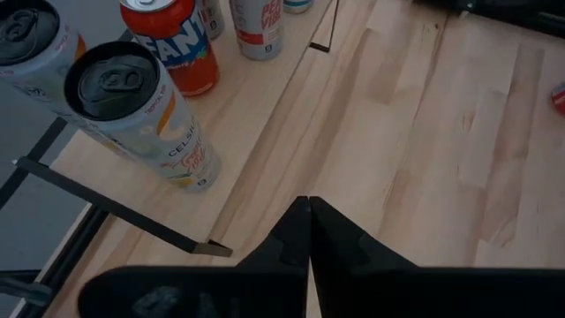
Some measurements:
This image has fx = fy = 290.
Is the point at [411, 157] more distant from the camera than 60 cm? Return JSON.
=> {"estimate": false}
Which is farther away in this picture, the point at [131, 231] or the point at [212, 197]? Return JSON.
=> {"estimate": "point at [131, 231]"}
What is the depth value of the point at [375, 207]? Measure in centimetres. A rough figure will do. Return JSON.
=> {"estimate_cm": 44}
